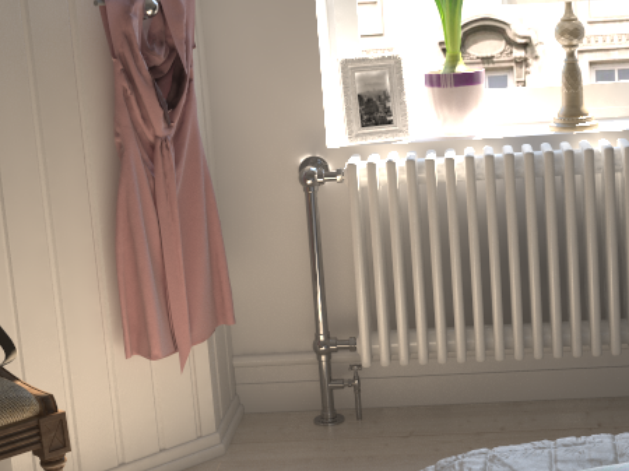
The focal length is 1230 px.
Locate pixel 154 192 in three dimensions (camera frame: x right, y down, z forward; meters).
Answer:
(-0.36, -0.10, 2.80)

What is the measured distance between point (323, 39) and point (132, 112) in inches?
26.4

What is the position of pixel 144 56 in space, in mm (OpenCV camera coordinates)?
(-377, -399, 2760)

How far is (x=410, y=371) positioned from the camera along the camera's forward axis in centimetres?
323

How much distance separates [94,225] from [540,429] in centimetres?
117

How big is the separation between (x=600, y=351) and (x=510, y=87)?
2.52ft

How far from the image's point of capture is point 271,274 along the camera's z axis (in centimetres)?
323

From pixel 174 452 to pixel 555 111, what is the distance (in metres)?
1.35

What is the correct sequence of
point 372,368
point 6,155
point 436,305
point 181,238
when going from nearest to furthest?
1. point 6,155
2. point 181,238
3. point 436,305
4. point 372,368

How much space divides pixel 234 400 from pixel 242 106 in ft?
2.51

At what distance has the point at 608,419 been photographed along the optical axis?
3.03 meters

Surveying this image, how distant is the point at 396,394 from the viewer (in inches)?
128

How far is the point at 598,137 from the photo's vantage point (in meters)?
3.06

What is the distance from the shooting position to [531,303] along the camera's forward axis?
3.00 meters

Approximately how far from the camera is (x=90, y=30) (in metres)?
2.70

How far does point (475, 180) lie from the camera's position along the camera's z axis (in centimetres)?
301

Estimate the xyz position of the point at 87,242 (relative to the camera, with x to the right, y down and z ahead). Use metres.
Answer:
(-0.50, 0.01, 2.76)

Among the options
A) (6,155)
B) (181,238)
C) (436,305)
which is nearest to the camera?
(6,155)

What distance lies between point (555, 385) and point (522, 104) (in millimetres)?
754

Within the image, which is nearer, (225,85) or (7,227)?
(7,227)

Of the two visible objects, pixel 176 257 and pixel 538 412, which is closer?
pixel 176 257

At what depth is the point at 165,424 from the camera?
2.94 m

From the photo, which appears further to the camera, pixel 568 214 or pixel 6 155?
pixel 568 214
